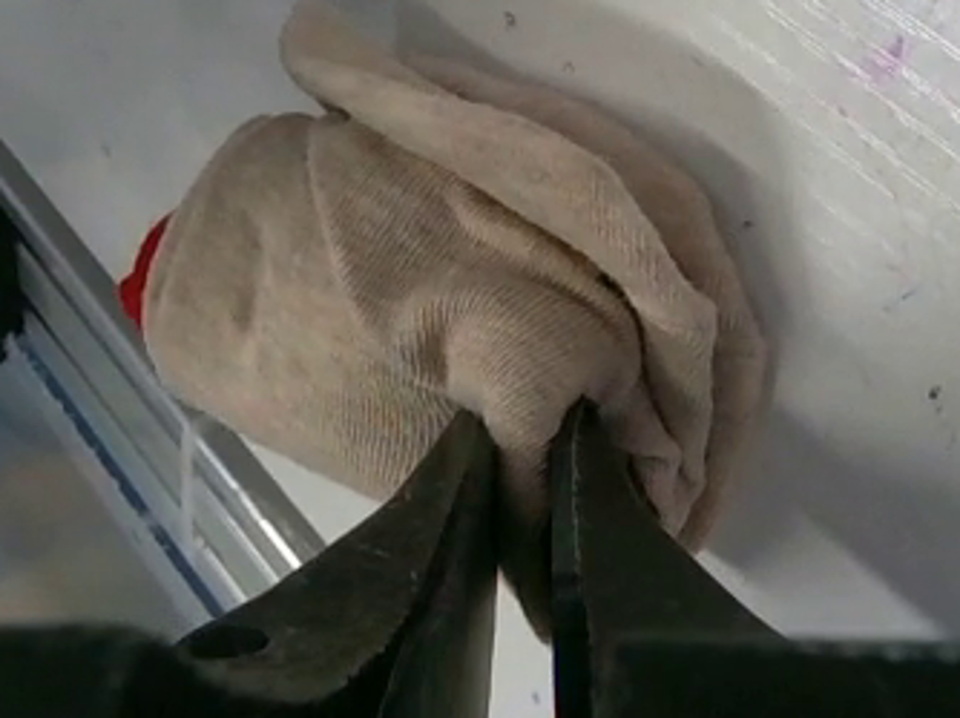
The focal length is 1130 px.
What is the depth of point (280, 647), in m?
0.072
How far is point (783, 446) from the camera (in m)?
0.147
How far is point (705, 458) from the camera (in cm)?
14.9
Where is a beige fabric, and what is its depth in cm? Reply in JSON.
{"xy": [444, 245], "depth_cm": 14.2}
